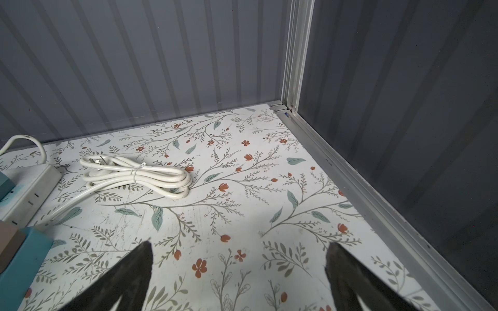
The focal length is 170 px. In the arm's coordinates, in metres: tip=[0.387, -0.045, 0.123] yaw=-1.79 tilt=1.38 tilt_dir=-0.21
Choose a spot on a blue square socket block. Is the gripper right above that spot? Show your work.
Blue square socket block: at (40, 243)
Spot straight below the gripper: (242, 310)
Error right in the image ≈ -0.236 m
Error up in the image ≈ 0.059 m
Image right, in the arm's axes = (cos(yaw), sin(yaw)) = (cos(-1.79), sin(-1.79)) = (-0.217, -0.976)
Image up, in the arm's axes = (-sin(yaw), cos(yaw)) = (0.976, -0.217)
Move = error right × image right + error up × image up = -0.236 × (-0.217, -0.976) + 0.059 × (0.976, -0.217) = (0.109, 0.218) m
Target = tip + move = (0.387, -0.045) + (0.109, 0.218) = (0.496, 0.173) m
Length of the move = √(0.109² + 0.218²) = 0.244 m
Lined up (within 0.02 m)? 0.244 ≥ 0.02, so no
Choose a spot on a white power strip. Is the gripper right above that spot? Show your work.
White power strip: at (35, 179)
Spot straight below the gripper: (242, 310)
Error right in the image ≈ -0.307 m
Error up in the image ≈ 0.143 m
Image right, in the arm's axes = (cos(yaw), sin(yaw)) = (cos(-1.79), sin(-1.79)) = (-0.217, -0.976)
Image up, in the arm's axes = (-sin(yaw), cos(yaw)) = (0.976, -0.217)
Move = error right × image right + error up × image up = -0.307 × (-0.217, -0.976) + 0.143 × (0.976, -0.217) = (0.206, 0.269) m
Target = tip + move = (0.387, -0.045) + (0.206, 0.269) = (0.593, 0.224) m
Length of the move = √(0.206² + 0.269²) = 0.339 m
Lined up (within 0.02 m)? 0.339 ≥ 0.02, so no
